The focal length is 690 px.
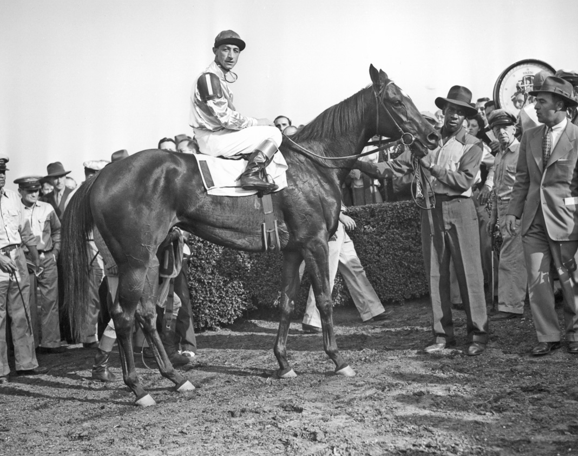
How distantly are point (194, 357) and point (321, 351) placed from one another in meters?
1.26

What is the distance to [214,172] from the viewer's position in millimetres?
5413

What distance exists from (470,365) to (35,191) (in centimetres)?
522

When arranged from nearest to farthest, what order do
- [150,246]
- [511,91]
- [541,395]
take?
[541,395] → [150,246] → [511,91]

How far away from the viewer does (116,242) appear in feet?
17.4

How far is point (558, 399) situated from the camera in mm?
4341

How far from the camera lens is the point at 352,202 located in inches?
390

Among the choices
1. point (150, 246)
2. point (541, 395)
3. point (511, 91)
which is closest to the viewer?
point (541, 395)

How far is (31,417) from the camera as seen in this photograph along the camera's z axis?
5.18m

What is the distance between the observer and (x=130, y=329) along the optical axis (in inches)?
211

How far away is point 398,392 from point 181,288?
2947 mm

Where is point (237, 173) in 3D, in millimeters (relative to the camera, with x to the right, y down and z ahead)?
(-403, -426, 5455)

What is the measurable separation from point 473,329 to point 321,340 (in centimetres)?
180

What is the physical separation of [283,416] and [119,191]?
2.09m

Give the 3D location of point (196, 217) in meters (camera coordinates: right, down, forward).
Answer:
(-0.73, -0.08, 5.45)

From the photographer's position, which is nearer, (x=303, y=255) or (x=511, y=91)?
(x=303, y=255)

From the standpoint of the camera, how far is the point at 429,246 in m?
6.11

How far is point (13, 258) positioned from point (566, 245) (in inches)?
201

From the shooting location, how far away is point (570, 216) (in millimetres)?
5354

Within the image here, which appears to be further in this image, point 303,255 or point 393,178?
point 393,178

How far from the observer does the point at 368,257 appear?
8374 millimetres

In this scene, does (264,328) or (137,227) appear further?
(264,328)

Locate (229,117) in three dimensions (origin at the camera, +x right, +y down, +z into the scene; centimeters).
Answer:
(-47, -88, 547)
